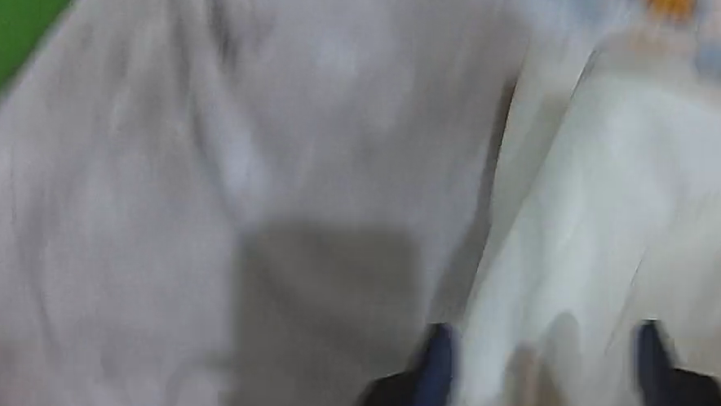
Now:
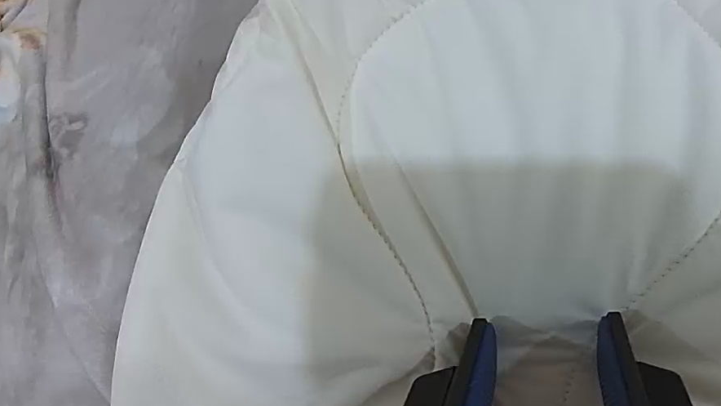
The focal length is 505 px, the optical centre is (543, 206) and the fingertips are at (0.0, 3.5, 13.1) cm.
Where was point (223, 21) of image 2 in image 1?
[448, 15]
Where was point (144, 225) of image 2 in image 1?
[363, 153]
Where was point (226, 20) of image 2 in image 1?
[452, 16]
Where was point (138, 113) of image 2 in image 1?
[352, 47]
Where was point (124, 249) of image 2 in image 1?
[332, 165]
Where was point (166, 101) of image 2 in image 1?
[389, 56]
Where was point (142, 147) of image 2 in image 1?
[362, 85]
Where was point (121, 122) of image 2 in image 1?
[330, 45]
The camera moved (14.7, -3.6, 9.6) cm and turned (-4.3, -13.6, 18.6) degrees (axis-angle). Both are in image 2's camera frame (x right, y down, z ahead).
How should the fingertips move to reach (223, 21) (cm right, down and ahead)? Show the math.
Same point in image 1: (448, 15)
Lens distortion: too large to triangulate
Estimated depth ≈ 22.6 cm
Right of the camera ≈ -17.9 cm
Down from the camera ≈ -10.3 cm
From the fingertips = (right, down, depth) − fingertips = (-17.9, -10.3, 22.6) − (0.0, 3.5, 13.1) = (-17.9, -13.8, 9.5) cm
Is that point where the fingertips would close? no
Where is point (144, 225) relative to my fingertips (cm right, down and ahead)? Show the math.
Same point in image 1: (363, 153)
Lens distortion: too large to triangulate
Estimated depth ≈ 18.5 cm
Right of the camera ≈ -19.1 cm
Down from the camera ≈ 0.9 cm
From the fingertips = (right, down, depth) − fingertips = (-19.1, 0.9, 18.5) − (0.0, 3.5, 13.1) = (-19.1, -2.6, 5.4) cm
Is that point where the fingertips would close? no
